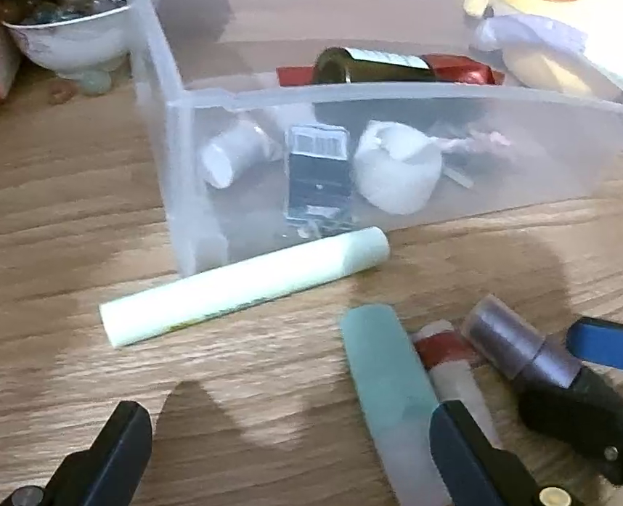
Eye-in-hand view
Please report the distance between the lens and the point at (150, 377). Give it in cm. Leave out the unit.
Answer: 13.3
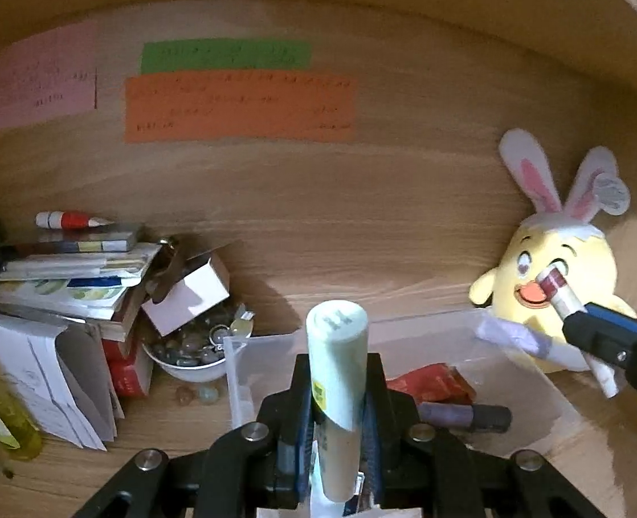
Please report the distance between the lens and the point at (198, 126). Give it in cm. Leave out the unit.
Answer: 28.0
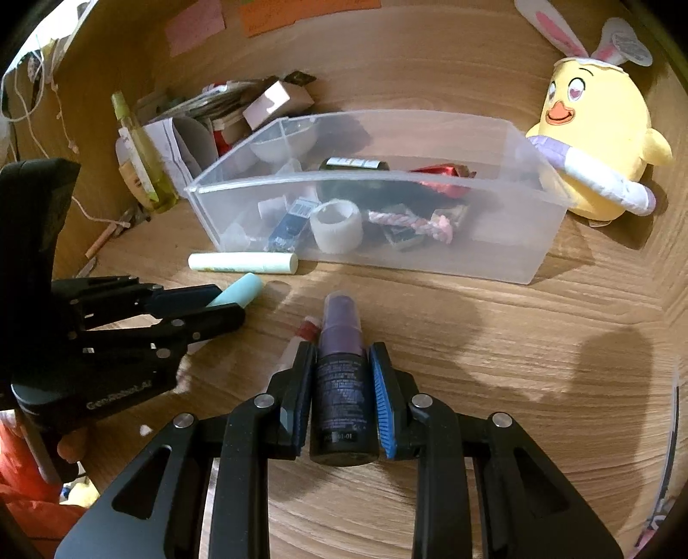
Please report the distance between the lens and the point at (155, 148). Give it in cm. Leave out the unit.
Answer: 28.0
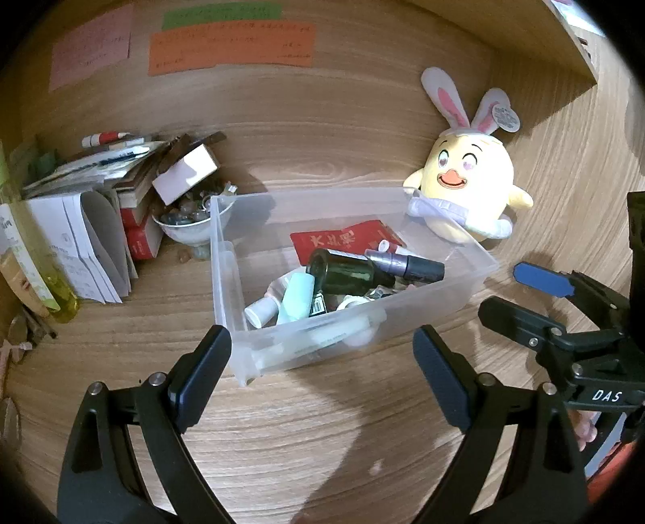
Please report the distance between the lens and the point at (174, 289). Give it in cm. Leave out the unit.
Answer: 23.2
